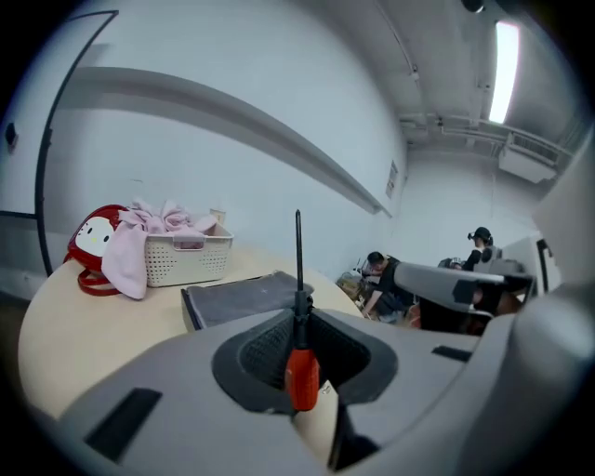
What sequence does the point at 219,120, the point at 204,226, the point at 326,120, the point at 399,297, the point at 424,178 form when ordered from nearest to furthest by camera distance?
1. the point at 204,226
2. the point at 219,120
3. the point at 326,120
4. the point at 399,297
5. the point at 424,178

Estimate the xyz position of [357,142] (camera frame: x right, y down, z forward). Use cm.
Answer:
(53.1, -87.7, 109.1)

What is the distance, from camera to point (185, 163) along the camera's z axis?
553mm

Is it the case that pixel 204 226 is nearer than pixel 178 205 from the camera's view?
No

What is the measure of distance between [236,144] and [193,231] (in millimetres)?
625

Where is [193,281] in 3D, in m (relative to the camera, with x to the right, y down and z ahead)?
(-0.290, 0.119, 0.324)

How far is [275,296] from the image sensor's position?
0.280 meters

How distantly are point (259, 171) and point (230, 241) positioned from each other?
62.5cm

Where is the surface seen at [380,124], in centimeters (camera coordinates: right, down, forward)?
(95.5, -134.5, 124.7)

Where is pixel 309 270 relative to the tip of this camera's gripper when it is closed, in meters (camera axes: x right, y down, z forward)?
(0.038, 0.102, 0.556)

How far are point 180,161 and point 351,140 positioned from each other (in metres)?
1.258

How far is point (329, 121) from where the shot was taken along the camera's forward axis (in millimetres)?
844

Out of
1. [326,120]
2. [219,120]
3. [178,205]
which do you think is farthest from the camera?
[326,120]

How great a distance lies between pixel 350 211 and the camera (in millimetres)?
1550

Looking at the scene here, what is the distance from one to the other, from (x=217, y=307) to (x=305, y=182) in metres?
1.035

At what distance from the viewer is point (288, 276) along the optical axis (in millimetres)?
363

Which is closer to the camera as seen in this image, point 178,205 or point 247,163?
point 178,205

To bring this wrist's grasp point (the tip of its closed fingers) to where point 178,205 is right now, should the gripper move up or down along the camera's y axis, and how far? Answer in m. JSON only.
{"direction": "up", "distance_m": 0.145}

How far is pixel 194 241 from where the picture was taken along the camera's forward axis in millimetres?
292

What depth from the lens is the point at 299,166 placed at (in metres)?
0.977

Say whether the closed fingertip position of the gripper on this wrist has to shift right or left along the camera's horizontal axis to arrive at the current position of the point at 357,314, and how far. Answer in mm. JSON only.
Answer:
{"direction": "right", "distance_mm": 183}

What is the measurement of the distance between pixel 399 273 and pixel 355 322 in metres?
0.071

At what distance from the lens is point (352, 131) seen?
1011 millimetres

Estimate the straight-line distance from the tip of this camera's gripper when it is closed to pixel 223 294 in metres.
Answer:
0.201

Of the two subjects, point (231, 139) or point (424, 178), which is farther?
point (424, 178)

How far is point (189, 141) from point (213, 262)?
2.205ft

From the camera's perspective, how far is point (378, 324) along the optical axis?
72mm
